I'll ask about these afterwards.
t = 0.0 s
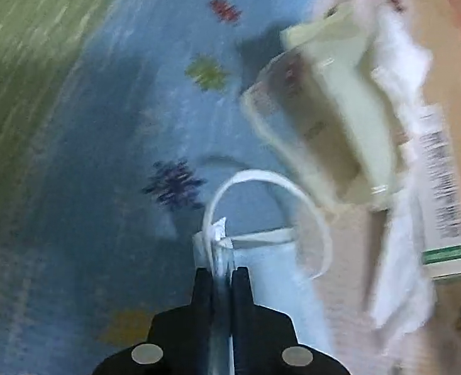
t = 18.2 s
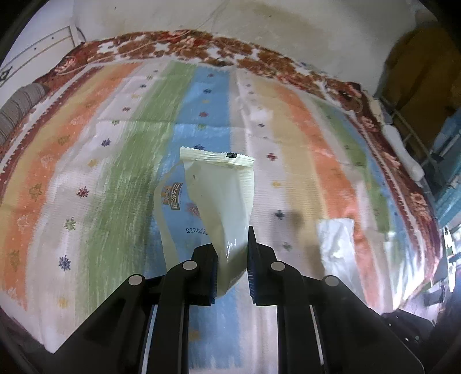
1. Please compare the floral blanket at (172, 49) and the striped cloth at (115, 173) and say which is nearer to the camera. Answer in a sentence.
The striped cloth is nearer.
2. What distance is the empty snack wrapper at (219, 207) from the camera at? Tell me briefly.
Around 0.09 m.
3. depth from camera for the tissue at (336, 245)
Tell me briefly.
0.15 m.
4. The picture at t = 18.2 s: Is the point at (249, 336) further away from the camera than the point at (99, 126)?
No.
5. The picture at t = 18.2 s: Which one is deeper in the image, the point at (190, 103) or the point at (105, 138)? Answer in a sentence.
It's the point at (190, 103).
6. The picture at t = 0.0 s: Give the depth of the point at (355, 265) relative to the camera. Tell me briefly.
Estimated at 0.18 m.
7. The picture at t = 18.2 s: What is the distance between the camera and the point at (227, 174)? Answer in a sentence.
The point at (227, 174) sits about 0.10 m away.
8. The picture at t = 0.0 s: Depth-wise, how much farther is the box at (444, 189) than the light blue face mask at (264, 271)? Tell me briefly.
About 0.03 m further away.
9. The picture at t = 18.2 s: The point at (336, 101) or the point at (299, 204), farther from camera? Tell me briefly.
the point at (336, 101)
